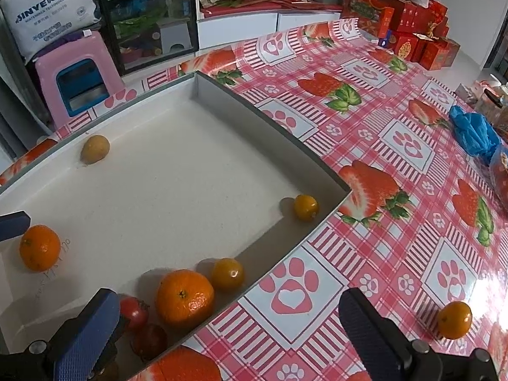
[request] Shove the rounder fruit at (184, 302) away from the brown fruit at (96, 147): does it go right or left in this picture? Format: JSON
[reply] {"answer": "right"}
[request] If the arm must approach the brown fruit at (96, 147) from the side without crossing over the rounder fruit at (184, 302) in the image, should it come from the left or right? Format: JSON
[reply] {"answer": "left"}
